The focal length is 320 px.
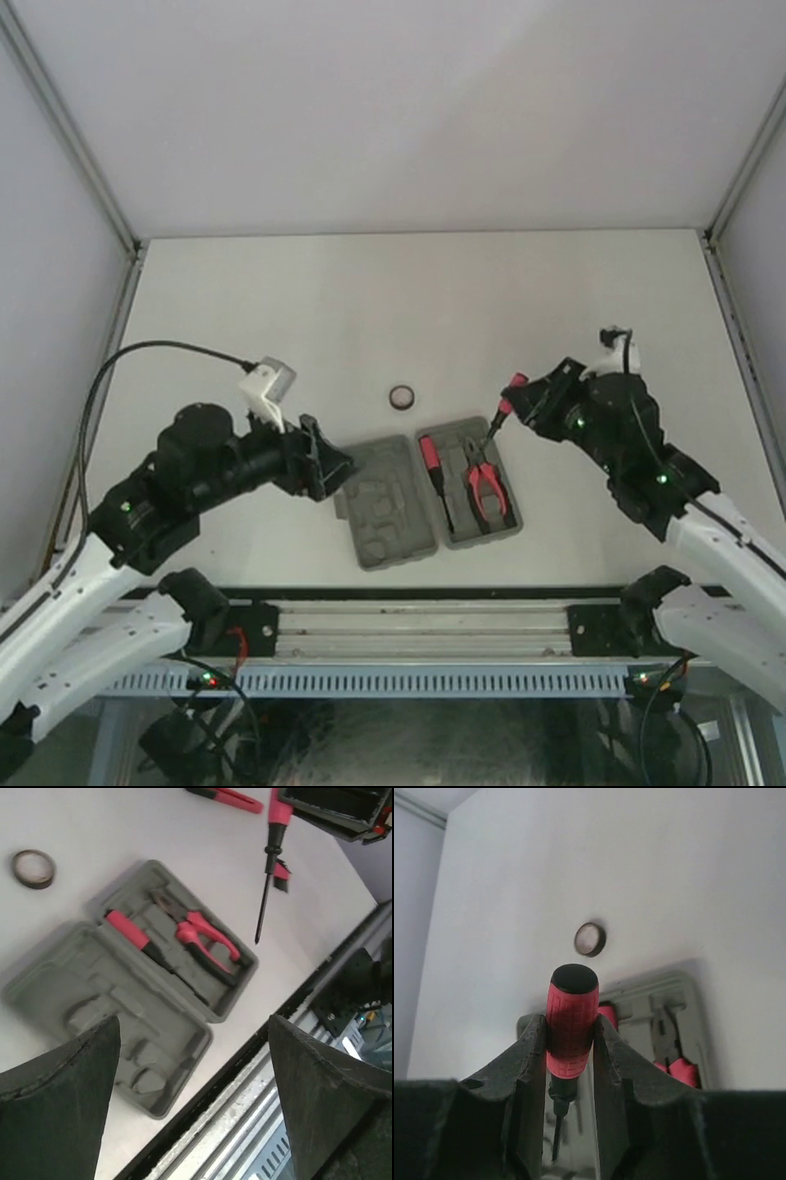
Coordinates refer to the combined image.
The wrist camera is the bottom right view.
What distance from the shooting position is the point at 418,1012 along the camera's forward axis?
0.709 m

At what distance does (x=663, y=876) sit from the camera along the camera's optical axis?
1.156ft

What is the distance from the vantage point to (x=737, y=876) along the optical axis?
30.1 centimetres

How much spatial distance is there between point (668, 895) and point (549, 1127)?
30.3 centimetres

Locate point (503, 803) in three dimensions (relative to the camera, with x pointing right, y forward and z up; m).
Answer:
(-0.167, 0.604, 0.348)

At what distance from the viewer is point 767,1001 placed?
26.9cm

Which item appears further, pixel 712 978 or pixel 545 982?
pixel 545 982

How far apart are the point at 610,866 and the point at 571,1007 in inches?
12.71

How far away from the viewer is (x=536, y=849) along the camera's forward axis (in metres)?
0.513

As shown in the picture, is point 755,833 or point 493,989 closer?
point 755,833

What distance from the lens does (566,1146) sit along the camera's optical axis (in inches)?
14.53

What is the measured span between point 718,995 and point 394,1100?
11.65 inches

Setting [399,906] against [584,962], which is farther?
[399,906]

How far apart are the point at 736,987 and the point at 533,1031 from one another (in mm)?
227

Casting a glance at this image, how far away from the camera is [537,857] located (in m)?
0.508

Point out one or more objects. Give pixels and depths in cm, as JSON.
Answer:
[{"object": "held screwdriver", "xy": [573, 999], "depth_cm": 12.1}]

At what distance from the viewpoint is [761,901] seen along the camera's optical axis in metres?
0.284

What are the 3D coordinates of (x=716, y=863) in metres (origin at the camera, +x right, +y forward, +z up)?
(0.123, 0.316, 0.118)
